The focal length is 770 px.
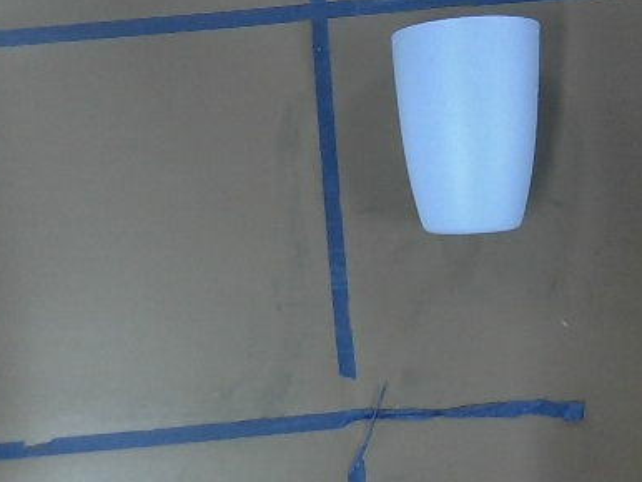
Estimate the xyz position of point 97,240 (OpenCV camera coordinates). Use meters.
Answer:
(-0.131, 0.000, 0.459)

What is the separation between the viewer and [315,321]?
0.455m

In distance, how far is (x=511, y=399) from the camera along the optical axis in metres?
0.451

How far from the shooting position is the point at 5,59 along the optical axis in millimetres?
463

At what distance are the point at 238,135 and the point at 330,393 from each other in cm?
16.1

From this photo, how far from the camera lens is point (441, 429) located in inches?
17.77

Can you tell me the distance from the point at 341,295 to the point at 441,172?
101mm

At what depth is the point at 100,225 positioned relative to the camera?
45.9 cm

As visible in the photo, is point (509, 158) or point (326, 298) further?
point (326, 298)

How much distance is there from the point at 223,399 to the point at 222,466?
39 mm

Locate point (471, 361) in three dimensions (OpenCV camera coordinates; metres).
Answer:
(0.089, 0.071, 0.452)

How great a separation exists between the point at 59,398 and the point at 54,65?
19.5cm

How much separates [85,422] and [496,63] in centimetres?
30.6

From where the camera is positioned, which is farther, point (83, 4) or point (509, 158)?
point (83, 4)

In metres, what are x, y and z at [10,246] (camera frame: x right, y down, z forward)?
(-0.181, 0.004, 0.460)

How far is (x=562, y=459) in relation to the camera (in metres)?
0.448

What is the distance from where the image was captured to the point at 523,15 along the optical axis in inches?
17.93

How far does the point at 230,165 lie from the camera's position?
18.04 inches

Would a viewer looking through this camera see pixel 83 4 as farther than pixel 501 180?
Yes

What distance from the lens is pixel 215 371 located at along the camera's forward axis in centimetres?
45.6

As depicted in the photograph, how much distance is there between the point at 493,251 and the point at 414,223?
49mm
